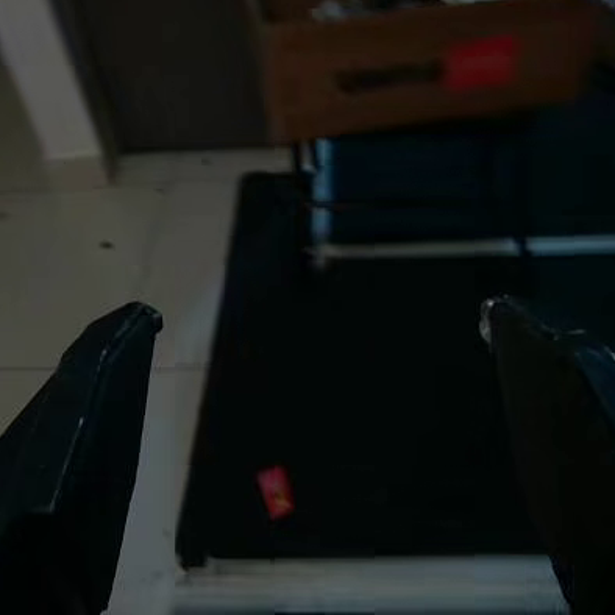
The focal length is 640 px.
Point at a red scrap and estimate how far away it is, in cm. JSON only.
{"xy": [277, 489], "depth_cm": 92.1}
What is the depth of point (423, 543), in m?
0.844
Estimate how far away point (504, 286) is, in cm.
115.5
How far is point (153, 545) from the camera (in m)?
0.889
